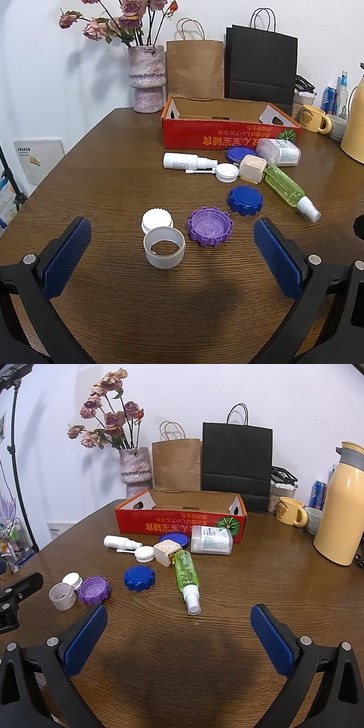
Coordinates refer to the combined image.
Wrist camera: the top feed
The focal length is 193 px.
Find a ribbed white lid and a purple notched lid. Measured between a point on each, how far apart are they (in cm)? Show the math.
Ribbed white lid: at (156, 220), depth ≈ 23.1 cm
Purple notched lid: at (210, 226), depth ≈ 22.2 cm
Offset across the image ≈ 6.5 cm
Depth offset = 23.1 - 22.2 = 0.9 cm
Distance = √(offset across the image² + depth offset²) = √(6.5² + 0.9²) = 6.6 cm
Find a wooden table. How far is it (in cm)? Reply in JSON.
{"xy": [117, 157], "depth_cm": 39.5}
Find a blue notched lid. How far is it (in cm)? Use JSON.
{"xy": [245, 199], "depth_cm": 25.6}
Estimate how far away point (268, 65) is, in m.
0.53
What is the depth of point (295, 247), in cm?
7.0
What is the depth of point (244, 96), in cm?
59.8
